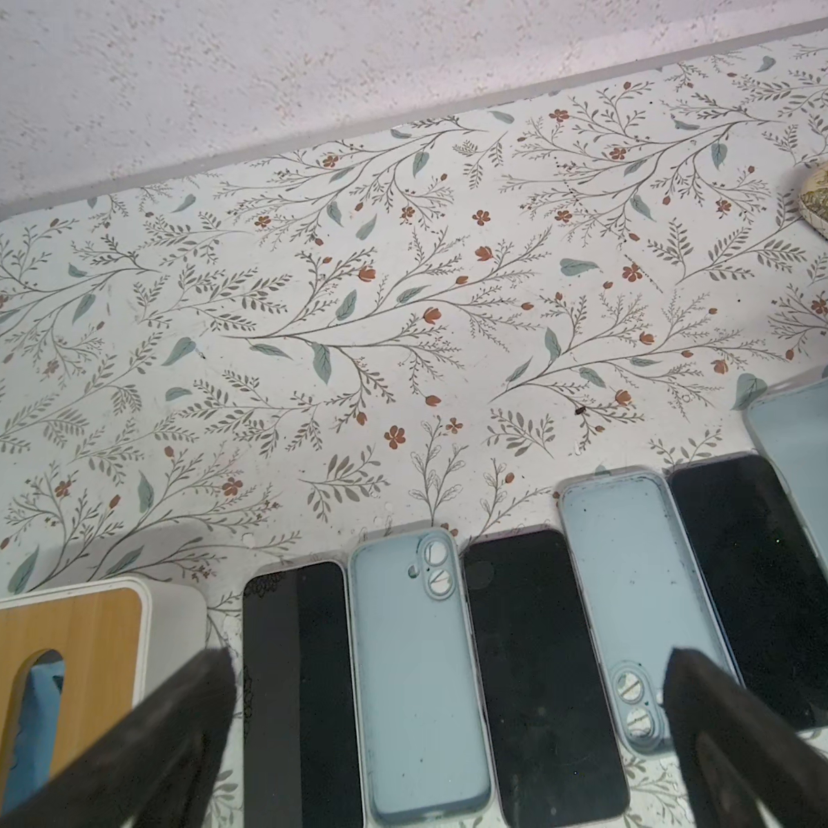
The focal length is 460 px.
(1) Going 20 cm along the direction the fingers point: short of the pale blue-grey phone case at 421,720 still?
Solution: No.
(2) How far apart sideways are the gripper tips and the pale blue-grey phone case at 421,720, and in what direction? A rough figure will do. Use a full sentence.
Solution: Lining my fingers up with the pale blue-grey phone case at 421,720 takes a sideways move of 2 cm to the left.
